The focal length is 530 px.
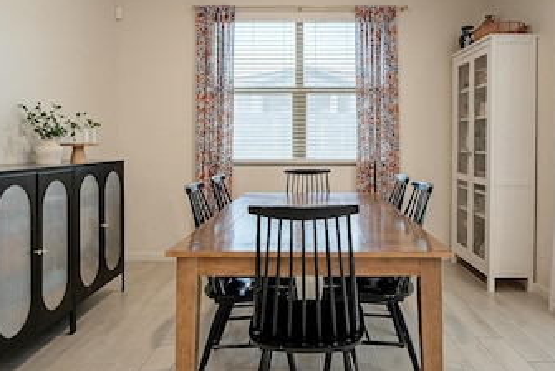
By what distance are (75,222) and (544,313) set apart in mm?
3152

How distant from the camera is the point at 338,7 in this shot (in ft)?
16.7

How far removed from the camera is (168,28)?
517 centimetres

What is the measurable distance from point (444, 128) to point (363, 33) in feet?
4.01

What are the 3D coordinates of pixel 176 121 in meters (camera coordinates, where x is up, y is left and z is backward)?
(0.63, 0.98, -5.23)

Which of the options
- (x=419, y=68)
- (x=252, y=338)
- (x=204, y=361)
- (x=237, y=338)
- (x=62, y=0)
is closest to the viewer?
(x=252, y=338)

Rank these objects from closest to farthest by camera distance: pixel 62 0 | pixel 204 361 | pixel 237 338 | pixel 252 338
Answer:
1. pixel 252 338
2. pixel 204 361
3. pixel 237 338
4. pixel 62 0

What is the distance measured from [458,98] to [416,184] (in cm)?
223

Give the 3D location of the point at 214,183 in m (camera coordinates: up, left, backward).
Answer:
(0.02, 0.41, -3.52)

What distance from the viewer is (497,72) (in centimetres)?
407

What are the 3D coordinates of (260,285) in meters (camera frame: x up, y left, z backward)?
(-0.37, 0.06, -2.03)

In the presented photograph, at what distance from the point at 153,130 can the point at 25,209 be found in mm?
2581

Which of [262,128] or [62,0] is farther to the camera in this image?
[262,128]

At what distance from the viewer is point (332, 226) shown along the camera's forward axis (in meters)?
2.63

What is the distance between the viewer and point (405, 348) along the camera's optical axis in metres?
3.06

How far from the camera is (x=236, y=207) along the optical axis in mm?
3292

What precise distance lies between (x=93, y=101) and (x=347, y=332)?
11.5ft

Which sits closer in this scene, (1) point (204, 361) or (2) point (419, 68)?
(1) point (204, 361)

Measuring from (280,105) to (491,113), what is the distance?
6.60 ft

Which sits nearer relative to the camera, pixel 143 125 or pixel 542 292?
pixel 542 292

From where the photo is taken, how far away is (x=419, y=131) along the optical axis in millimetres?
5137

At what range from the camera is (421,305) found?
2.03 metres

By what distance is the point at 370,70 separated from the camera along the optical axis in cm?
504
